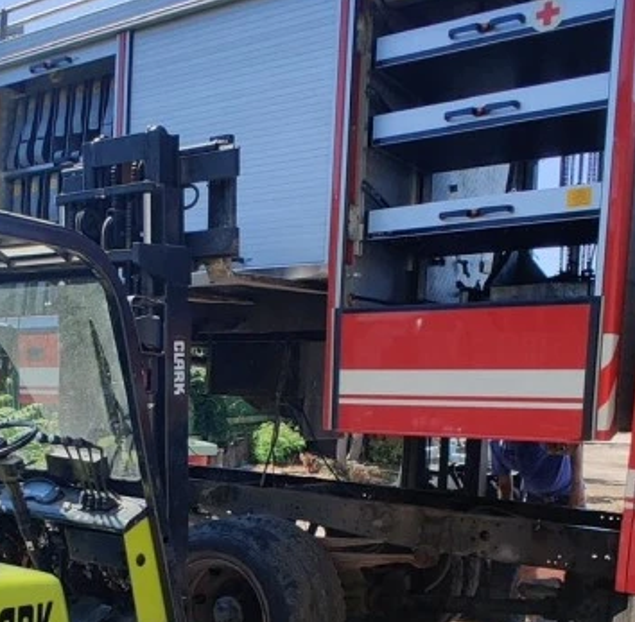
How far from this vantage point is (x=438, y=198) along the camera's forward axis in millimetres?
6479

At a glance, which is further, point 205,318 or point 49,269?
point 205,318

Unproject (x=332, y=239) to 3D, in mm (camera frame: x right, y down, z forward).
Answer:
(64, -358, 5128)

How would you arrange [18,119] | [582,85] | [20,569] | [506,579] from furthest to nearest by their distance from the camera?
[18,119]
[506,579]
[582,85]
[20,569]

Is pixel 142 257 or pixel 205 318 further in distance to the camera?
pixel 205 318

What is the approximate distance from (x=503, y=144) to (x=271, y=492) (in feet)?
7.72

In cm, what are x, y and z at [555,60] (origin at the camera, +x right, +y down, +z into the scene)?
(125, -132, 569)

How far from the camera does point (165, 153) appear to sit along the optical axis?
13.6ft

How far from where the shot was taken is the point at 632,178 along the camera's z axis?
14.7 feet

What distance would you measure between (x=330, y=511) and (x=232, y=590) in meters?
0.72

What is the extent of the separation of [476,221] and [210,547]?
86.5 inches

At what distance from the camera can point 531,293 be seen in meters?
5.51

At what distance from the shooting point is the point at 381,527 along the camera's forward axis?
5204mm

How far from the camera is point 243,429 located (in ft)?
58.2

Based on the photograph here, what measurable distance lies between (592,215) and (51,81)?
3.78 meters

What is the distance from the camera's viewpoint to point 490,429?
14.8 ft

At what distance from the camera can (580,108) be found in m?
4.68

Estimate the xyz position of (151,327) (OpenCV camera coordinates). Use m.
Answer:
(-0.66, 0.06, 3.79)

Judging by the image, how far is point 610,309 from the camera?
4.38 metres

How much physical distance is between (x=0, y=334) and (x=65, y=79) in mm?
2893

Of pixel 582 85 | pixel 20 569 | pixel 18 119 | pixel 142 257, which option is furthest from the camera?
pixel 18 119

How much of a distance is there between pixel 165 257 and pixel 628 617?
2.51 metres

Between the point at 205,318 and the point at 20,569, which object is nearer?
the point at 20,569
